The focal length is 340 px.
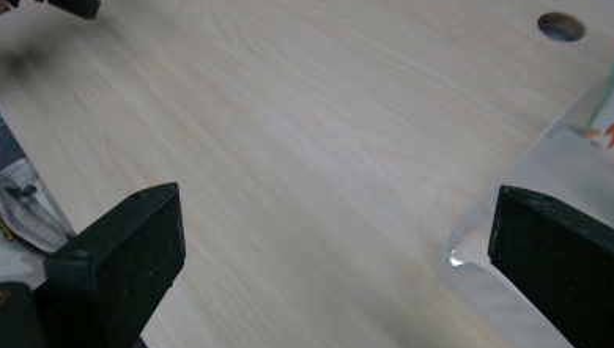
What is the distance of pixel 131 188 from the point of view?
312 mm

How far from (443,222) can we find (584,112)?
0.625ft

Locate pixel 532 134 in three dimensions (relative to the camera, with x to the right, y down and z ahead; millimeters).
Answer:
(213, -37, 321)

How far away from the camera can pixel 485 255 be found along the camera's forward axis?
0.884ft

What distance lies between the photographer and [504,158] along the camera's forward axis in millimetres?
310

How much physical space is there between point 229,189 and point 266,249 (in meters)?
0.07

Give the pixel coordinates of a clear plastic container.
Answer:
(573, 175)

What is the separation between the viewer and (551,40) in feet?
1.24

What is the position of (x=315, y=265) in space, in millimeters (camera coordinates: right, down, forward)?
(7, 73, 272)

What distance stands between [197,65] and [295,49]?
0.365 feet

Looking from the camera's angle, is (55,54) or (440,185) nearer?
(440,185)

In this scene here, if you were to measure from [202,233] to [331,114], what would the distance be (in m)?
0.17

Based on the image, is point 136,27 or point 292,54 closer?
point 292,54

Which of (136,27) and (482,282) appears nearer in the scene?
(482,282)

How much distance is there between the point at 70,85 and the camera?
37.8 centimetres

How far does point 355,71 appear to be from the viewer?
36.8cm

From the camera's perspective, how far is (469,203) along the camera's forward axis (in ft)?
0.95

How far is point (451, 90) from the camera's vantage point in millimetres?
349
